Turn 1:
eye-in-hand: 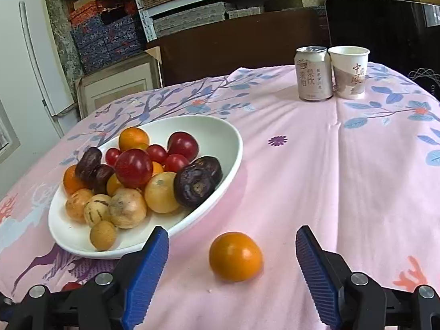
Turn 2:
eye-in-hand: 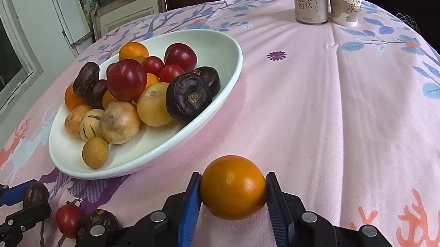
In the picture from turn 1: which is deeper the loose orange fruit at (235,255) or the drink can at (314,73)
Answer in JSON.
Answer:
{"estimate": "drink can"}
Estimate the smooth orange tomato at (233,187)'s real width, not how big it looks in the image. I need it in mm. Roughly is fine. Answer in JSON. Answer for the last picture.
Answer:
{"estimate_mm": 36}
